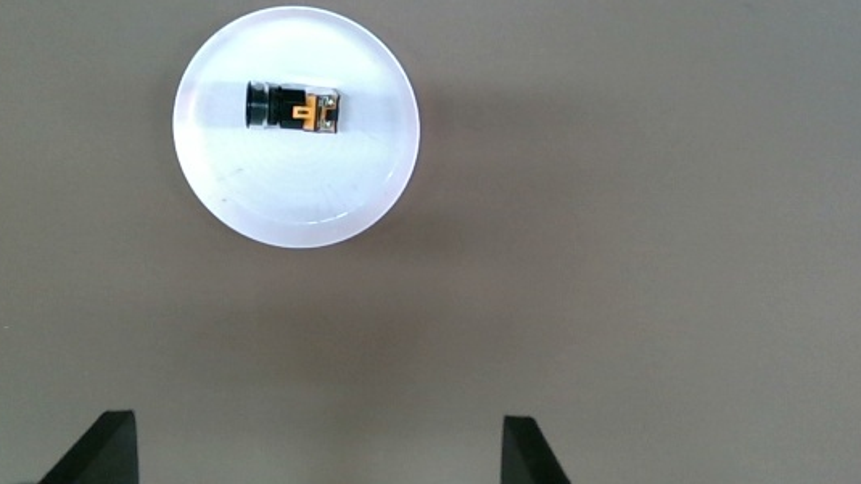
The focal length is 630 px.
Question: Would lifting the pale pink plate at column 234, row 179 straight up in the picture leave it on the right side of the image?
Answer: No

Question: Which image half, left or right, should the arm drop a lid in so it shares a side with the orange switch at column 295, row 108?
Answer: Left

